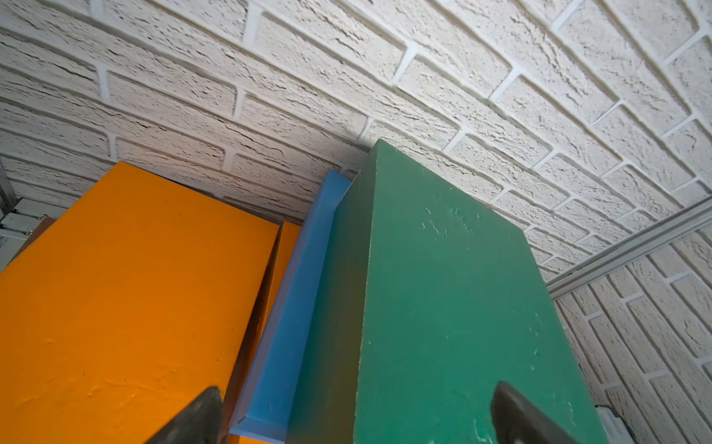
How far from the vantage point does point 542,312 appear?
0.294m

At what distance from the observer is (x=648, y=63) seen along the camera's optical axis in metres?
0.367

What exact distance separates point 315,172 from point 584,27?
392 mm

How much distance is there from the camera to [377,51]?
346 mm

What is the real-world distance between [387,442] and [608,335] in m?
0.813

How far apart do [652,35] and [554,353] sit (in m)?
0.385

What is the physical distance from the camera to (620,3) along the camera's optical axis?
32.1cm

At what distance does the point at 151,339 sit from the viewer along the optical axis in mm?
309

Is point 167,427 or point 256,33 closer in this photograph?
point 167,427

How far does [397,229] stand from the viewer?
246 millimetres

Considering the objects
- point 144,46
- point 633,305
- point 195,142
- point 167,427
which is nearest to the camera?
point 167,427

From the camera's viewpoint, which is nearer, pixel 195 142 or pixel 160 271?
pixel 160 271

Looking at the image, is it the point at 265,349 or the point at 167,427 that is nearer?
the point at 167,427

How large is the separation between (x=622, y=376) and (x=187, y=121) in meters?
1.002

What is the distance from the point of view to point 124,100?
371 millimetres

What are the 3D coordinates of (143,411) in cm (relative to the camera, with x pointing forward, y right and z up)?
(27.0, -21.5, -18.0)

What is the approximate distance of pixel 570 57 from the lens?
0.359 metres

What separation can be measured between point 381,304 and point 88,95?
0.450m

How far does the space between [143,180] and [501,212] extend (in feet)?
2.098

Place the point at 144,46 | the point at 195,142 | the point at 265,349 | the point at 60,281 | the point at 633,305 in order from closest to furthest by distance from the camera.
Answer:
the point at 265,349
the point at 60,281
the point at 144,46
the point at 195,142
the point at 633,305

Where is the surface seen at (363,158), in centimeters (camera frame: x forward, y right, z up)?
(45.7, 1.2, 9.6)

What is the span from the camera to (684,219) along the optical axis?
57.9 cm

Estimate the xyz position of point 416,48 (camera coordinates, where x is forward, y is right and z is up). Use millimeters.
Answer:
(346, 75, 197)
